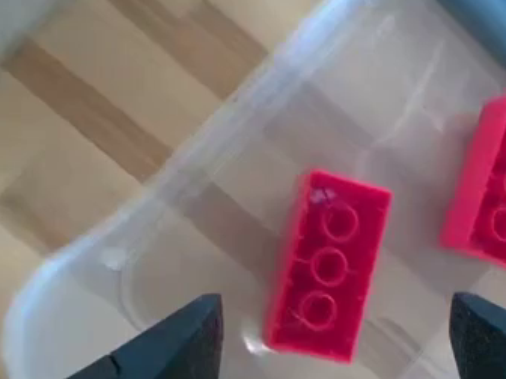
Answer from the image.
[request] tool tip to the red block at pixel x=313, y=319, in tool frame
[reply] Left: 4 millimeters / down: 35 millimeters / forward: 54 millimeters
